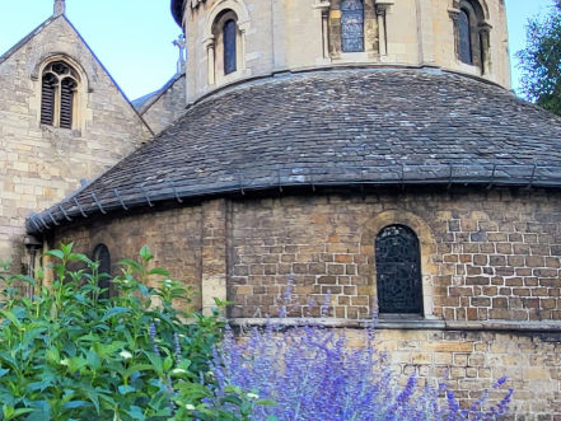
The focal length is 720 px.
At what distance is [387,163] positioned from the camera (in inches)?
434

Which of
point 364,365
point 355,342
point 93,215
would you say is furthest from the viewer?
point 93,215

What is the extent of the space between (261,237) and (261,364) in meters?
7.17

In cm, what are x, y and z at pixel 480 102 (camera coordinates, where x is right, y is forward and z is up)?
(373, 1411, 206)

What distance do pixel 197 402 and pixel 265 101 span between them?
1177 centimetres

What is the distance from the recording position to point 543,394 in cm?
1095

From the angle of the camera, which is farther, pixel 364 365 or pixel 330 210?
pixel 330 210

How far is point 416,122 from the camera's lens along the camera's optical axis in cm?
1257

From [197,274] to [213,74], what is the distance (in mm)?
6576

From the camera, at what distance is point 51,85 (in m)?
17.2

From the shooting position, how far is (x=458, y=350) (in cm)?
1095

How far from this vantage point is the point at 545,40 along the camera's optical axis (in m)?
27.0

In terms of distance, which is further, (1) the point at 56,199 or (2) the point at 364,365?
(1) the point at 56,199

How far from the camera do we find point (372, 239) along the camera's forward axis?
1118cm

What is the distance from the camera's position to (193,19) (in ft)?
57.3

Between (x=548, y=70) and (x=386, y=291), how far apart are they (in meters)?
18.7

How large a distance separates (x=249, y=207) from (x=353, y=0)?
637cm

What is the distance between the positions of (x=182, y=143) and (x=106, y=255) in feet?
8.75

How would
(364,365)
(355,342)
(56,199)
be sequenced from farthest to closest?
(56,199)
(355,342)
(364,365)

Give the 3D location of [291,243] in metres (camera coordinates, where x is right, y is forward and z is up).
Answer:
(0.15, 11.22, -0.51)

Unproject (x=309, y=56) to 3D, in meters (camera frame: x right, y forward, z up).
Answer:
(0.58, 15.24, 3.25)

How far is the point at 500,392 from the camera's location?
10524 mm

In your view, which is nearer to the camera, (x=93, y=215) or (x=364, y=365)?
(x=364, y=365)
